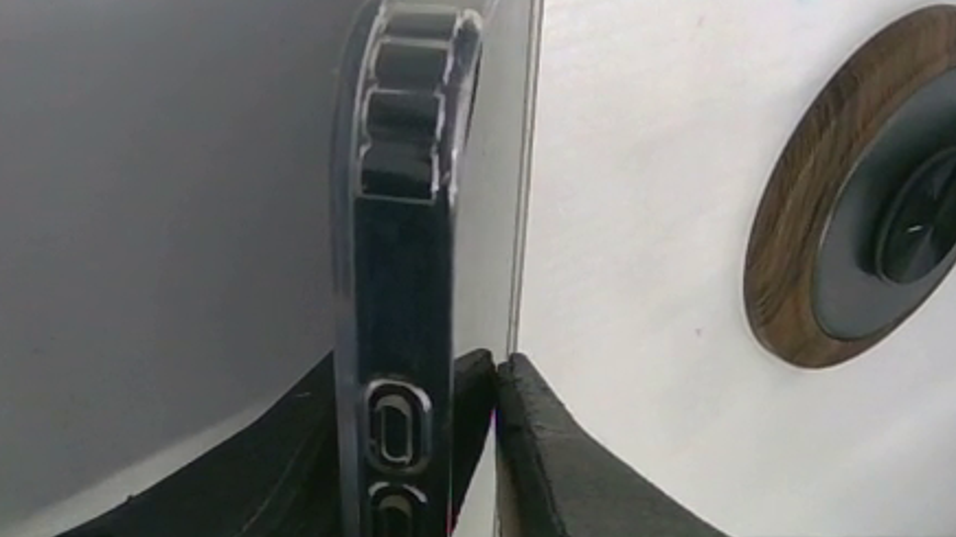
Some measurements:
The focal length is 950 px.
Operator: How far are the pincers' tips from the phone at pixel <435, 165> (mm)?
Robot: 81mm.
